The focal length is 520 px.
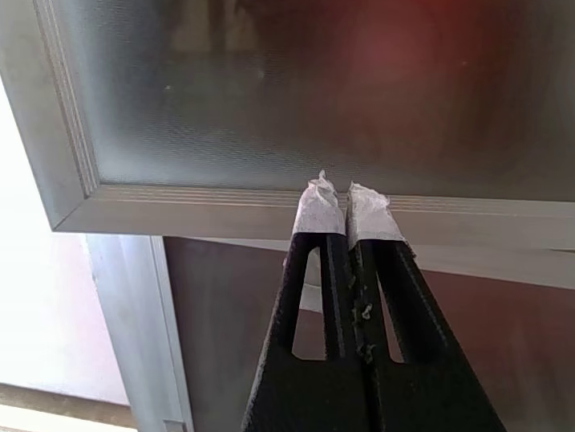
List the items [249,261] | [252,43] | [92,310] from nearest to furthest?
[252,43] → [249,261] → [92,310]

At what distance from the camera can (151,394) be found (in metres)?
0.54

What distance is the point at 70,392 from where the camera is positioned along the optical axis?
3.342ft

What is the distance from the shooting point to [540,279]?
0.35 m

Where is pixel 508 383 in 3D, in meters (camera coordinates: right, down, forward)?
(0.186, 0.141, 0.429)

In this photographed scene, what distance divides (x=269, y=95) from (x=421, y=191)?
11.7cm

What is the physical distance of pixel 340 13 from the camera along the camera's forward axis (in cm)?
28.1

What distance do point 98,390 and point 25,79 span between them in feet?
2.69

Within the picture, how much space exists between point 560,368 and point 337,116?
27.6 centimetres

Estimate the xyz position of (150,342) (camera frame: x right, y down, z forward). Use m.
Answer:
(-0.127, 0.117, 0.480)

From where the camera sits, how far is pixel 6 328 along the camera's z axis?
0.92 m

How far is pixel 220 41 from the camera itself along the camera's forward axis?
0.974 feet

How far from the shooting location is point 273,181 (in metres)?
0.35

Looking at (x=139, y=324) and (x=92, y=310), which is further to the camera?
(x=92, y=310)

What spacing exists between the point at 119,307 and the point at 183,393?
13.2 cm

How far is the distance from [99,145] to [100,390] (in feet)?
2.57

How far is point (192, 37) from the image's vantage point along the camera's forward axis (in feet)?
0.98

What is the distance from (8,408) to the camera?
1.03m

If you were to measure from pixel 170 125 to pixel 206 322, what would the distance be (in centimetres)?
18.8

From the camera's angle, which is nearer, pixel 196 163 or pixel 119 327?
pixel 196 163

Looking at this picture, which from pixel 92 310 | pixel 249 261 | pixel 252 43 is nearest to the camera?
pixel 252 43

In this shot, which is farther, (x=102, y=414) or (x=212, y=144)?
(x=102, y=414)

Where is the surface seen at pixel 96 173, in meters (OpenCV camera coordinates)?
(-0.134, -0.030, 0.366)
